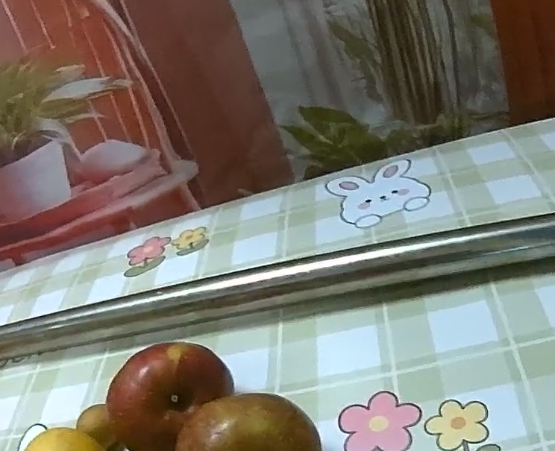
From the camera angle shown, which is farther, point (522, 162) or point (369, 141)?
point (369, 141)

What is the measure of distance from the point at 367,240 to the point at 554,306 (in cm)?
14.2

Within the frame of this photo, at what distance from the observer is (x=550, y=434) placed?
22.1cm

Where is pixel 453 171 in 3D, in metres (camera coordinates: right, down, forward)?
(0.138, -0.046, 0.428)

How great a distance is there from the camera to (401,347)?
0.30m

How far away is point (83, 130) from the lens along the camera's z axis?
65.7 cm

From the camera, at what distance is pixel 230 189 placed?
72.0 cm

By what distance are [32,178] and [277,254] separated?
0.43 meters

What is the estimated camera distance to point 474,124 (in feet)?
2.17

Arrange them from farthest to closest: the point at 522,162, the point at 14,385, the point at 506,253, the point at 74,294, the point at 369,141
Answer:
the point at 369,141 → the point at 74,294 → the point at 522,162 → the point at 14,385 → the point at 506,253

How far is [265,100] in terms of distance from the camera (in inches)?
25.77

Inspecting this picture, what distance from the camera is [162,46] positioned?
0.61m

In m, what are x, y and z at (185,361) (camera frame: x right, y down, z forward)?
(-0.046, 0.066, 0.267)

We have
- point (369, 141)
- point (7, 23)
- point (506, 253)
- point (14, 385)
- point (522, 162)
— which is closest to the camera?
point (506, 253)

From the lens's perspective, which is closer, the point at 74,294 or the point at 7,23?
the point at 74,294

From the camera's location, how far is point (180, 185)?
0.71 m

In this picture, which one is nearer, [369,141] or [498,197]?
[498,197]

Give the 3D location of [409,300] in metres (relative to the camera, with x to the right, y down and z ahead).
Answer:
(0.078, 0.043, 0.323)

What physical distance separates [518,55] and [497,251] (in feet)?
1.35

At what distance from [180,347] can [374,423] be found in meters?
0.10

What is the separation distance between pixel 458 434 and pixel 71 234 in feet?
2.04

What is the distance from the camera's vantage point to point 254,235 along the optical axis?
440 mm

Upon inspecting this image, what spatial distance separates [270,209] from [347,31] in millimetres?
267
